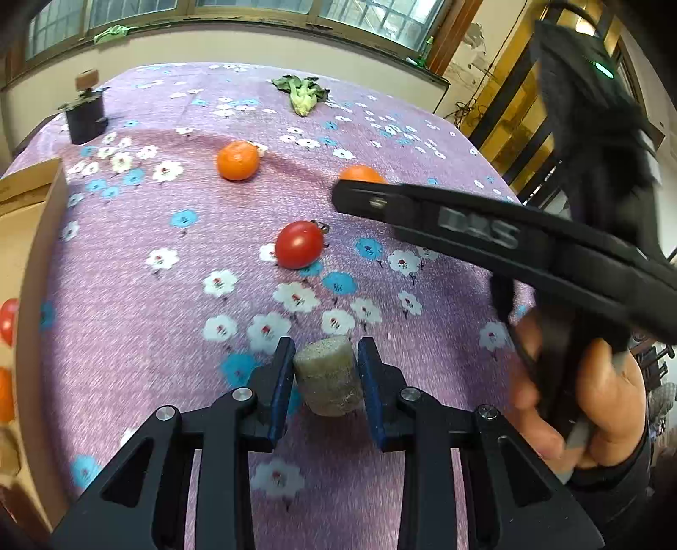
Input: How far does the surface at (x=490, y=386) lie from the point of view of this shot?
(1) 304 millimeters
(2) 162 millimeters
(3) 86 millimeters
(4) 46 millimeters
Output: 2
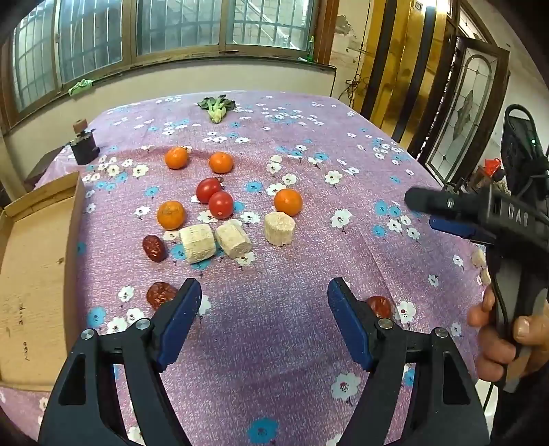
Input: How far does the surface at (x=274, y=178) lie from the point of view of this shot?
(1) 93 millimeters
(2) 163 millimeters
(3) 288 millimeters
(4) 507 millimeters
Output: 3
